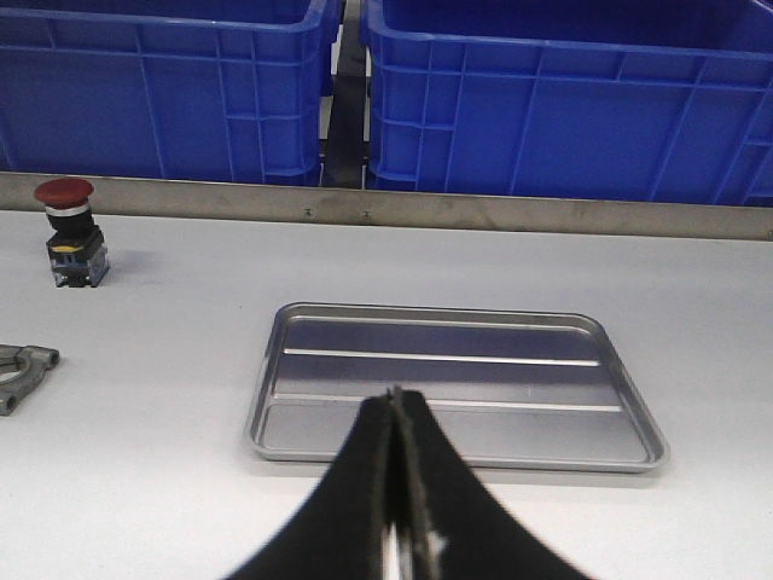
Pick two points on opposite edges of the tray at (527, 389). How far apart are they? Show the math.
Real size ≈ 23.5 cm
Edge pixels: (259, 380), (638, 393)
Size in the image = √((638 - 259)² + (393 - 380)²) = 379 px
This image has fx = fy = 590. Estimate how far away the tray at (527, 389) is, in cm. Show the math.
Distance = focal length × real size / size in the image = 590 × 23.5 / 379 = 36.6 cm
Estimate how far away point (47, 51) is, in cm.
49.1
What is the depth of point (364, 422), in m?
0.10
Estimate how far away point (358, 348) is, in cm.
40.6
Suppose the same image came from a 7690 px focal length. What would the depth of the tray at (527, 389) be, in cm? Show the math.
Distance = focal length × real size / size in the image = 7690 × 23.5 / 379 = 476.8 cm
